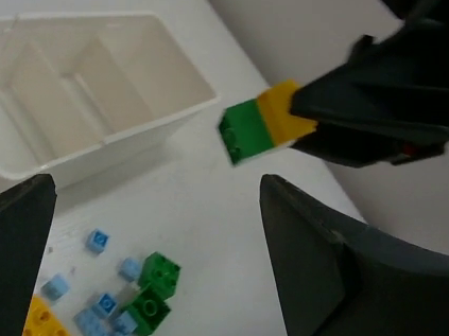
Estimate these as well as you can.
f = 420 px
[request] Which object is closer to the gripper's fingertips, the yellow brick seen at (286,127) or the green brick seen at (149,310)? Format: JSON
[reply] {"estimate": "yellow brick"}
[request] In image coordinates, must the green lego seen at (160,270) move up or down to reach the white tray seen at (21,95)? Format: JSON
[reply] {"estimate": "up"}
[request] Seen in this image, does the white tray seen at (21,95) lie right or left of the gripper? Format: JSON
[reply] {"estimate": "left"}
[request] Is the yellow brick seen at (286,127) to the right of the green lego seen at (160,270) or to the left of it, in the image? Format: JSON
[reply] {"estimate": "right"}
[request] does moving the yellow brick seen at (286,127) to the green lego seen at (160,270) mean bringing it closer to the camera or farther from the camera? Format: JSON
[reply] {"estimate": "farther"}
